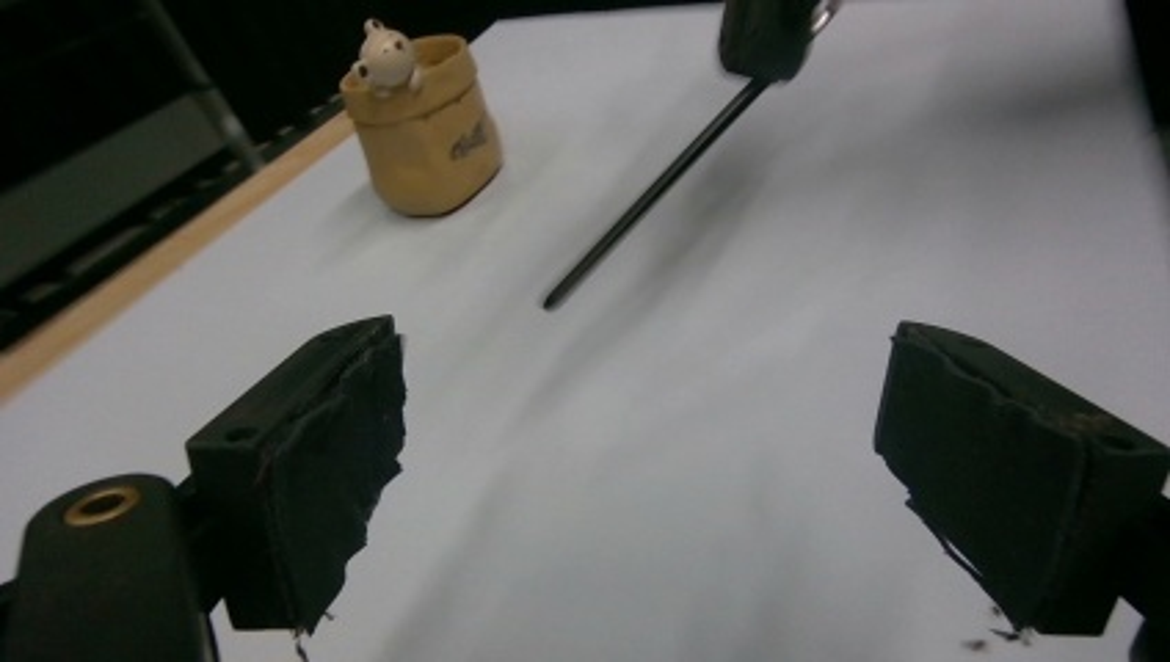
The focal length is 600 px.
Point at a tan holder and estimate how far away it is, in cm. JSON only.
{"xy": [429, 136], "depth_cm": 32.9}
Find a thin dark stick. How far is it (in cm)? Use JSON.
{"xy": [757, 86], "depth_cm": 21.2}
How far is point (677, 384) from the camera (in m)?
0.232
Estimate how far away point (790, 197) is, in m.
0.302
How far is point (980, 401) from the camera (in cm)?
7.6
